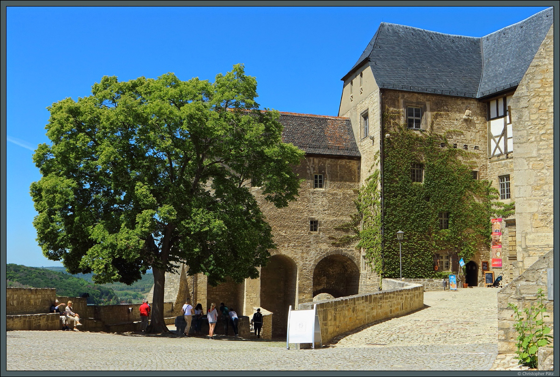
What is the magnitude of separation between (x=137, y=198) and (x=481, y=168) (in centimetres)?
1975

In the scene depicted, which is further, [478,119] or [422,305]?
[478,119]

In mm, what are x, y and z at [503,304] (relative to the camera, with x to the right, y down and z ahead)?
(3875, 2004, 10312)

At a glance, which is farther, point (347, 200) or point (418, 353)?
point (347, 200)

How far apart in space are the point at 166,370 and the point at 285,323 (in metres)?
24.6

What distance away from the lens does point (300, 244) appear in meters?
31.2

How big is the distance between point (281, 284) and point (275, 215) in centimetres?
467

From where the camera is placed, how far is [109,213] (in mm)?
19953

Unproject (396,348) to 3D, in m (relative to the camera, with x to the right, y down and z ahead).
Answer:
(2.49, 3.41, 12.70)

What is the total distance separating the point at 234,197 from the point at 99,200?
15.1 feet

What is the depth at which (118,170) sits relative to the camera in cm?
1931

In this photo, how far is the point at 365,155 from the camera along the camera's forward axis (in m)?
32.0

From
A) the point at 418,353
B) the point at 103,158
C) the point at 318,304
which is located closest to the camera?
the point at 418,353

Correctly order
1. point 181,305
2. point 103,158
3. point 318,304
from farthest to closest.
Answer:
point 181,305 > point 103,158 > point 318,304

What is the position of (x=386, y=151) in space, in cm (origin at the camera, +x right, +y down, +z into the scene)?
(541, -187, 3020)

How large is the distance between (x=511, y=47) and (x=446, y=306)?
18.3 meters

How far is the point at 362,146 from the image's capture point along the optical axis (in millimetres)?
32312

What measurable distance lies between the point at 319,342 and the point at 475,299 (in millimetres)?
11147

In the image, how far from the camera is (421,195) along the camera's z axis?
30.4 meters

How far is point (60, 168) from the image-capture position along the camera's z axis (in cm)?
1962

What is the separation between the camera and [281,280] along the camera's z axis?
33.7 m

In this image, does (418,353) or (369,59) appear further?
(369,59)

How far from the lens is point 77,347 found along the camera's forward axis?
12836mm
